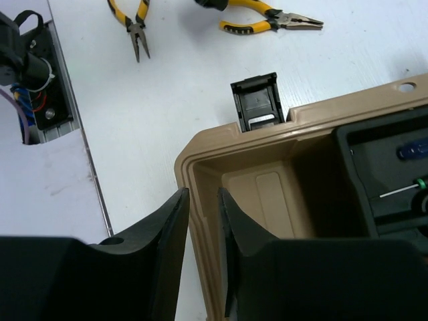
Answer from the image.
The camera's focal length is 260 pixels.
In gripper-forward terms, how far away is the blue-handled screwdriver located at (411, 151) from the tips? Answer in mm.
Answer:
94
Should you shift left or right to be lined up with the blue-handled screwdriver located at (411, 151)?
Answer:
right
